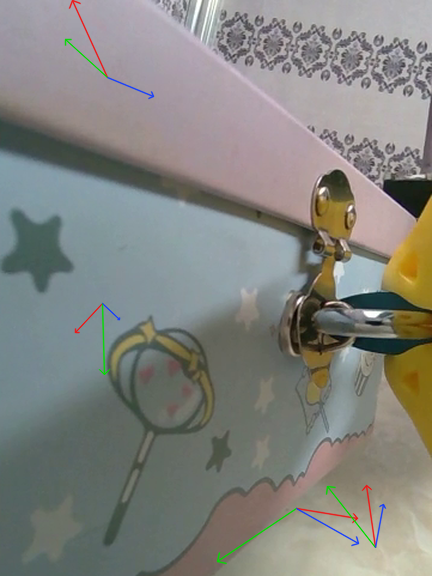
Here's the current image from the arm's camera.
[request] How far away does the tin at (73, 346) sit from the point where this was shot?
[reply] 4.6 centimeters.
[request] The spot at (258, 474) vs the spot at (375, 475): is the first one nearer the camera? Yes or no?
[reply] Yes.
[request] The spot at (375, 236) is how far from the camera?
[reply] 11.0 centimeters.
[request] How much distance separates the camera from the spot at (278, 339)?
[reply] 7.8 centimeters.
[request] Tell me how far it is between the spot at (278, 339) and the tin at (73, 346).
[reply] 4.1 centimeters.
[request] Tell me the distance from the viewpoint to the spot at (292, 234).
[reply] 7.7 centimeters.
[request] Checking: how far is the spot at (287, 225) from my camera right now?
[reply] 7.6 centimeters.
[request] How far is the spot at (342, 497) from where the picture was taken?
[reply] 14.9 centimeters.
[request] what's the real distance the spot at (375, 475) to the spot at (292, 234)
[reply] 13.3 centimeters.
